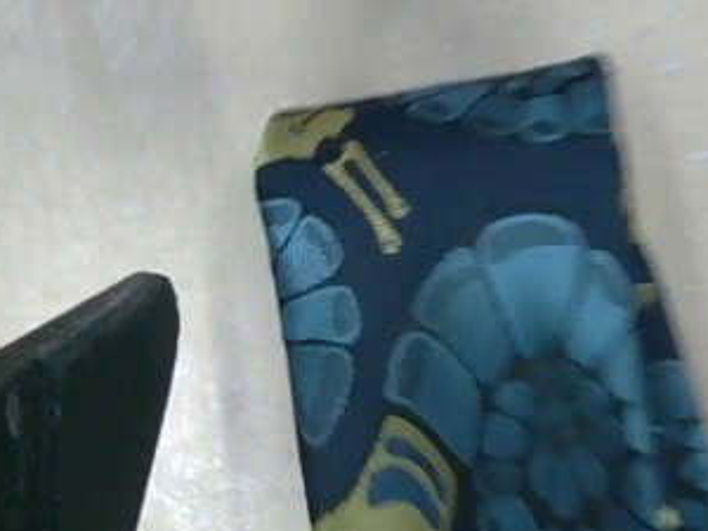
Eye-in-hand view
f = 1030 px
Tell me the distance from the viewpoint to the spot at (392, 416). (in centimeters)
15.5 cm
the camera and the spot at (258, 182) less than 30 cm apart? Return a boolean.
true
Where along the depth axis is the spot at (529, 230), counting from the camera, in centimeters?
15.2 cm
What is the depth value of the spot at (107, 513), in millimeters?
131 mm
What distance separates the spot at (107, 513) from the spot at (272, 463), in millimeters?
88 mm
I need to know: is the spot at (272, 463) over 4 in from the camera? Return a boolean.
true
